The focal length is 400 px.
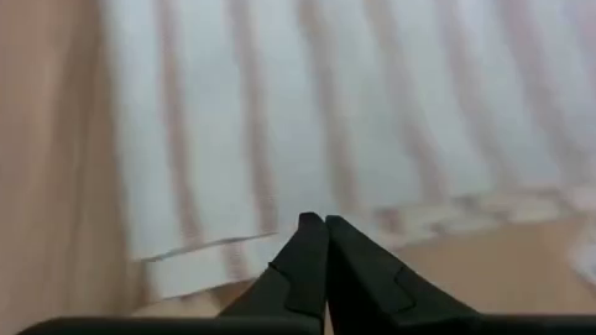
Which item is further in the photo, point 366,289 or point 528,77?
point 528,77

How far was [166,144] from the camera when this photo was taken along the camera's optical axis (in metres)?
0.173

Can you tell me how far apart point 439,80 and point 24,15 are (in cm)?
19.5

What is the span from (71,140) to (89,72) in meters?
0.031

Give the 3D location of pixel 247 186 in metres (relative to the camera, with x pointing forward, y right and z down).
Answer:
(0.173, -0.022, 0.008)

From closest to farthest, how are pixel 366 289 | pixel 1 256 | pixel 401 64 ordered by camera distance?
1. pixel 366 289
2. pixel 1 256
3. pixel 401 64

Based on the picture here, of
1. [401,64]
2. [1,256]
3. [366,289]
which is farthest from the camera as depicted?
[401,64]

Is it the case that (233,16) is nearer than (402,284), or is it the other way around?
(402,284)

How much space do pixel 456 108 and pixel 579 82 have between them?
0.073 meters

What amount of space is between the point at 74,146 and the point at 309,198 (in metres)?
0.102

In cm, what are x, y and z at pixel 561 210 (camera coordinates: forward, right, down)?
(19.3, 12.8, 2.1)

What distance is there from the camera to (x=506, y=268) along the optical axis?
0.602 ft

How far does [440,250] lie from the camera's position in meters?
0.181

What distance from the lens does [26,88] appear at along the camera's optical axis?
0.171 meters

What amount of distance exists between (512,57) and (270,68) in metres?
0.126

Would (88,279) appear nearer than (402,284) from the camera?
No

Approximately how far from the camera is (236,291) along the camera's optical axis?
0.539 ft

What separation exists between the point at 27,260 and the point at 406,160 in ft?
0.541

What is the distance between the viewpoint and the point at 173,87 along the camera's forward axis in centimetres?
17.8

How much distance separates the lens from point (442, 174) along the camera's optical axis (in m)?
0.188

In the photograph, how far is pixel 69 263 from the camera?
15.9 centimetres

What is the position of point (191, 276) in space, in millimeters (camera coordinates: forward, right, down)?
(163, -44, 44)

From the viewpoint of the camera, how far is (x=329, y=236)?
91 mm
